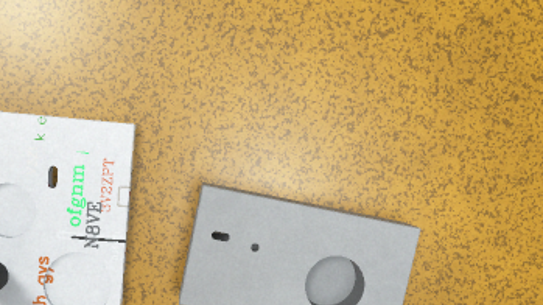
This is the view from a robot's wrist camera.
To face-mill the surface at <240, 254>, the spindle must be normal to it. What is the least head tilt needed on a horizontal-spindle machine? 90°
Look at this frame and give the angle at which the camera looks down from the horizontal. 82°
